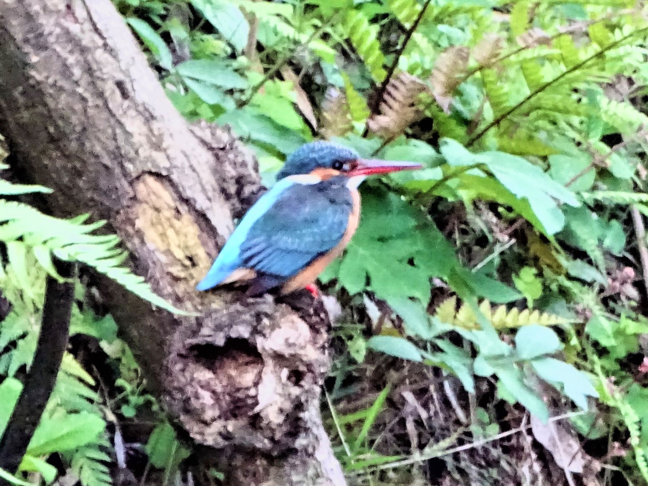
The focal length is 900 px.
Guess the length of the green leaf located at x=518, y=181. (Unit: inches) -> 3.3
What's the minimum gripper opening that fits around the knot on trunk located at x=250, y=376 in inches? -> 3.5
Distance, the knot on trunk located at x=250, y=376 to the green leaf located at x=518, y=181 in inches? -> 7.2
